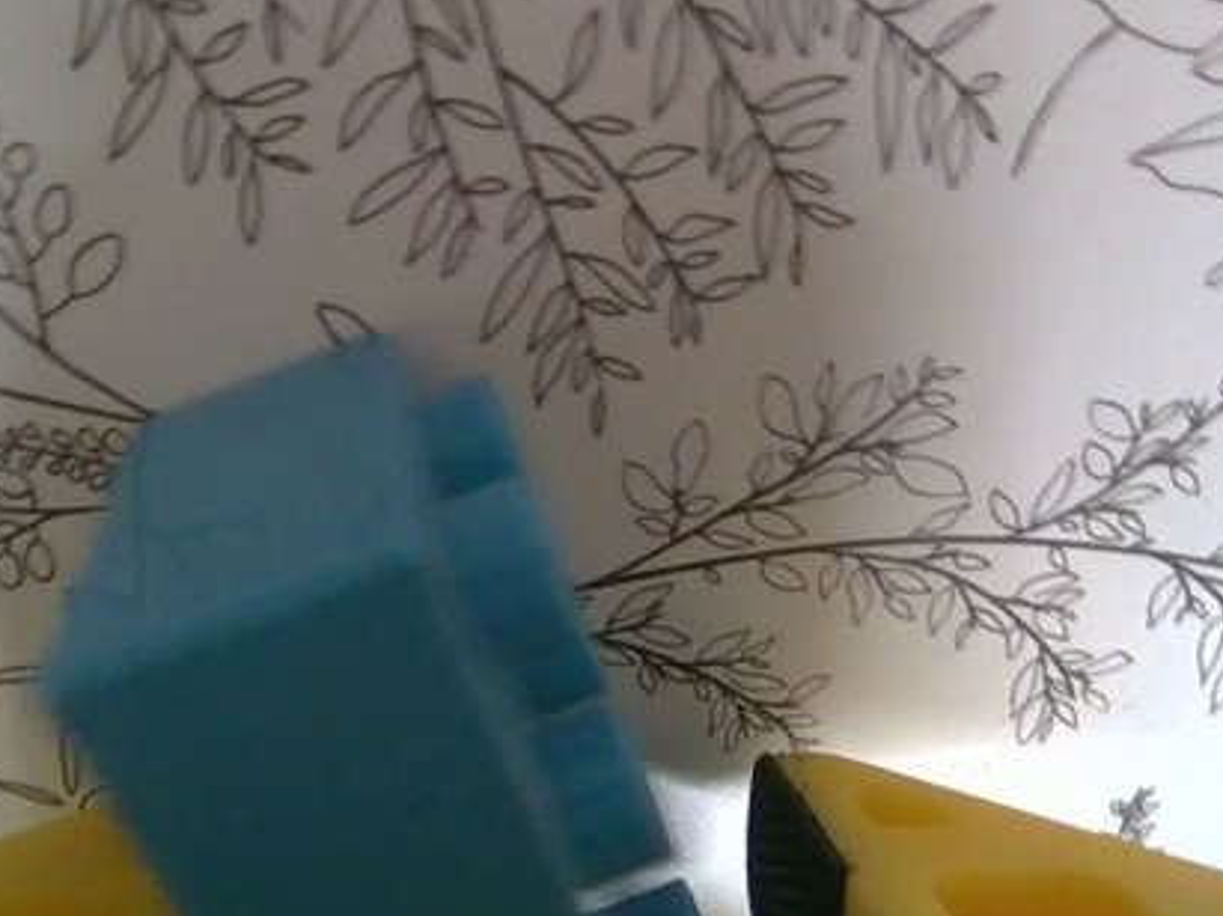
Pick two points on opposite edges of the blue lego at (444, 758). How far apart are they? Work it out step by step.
Physical size ≈ 2.7 cm
Edges: (156, 870), (605, 696)
Size in pixels = √((605 − 156)² + (870 − 696)²) = 482 px
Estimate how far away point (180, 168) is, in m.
0.075
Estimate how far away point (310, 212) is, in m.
0.077
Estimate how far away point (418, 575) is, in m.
0.055
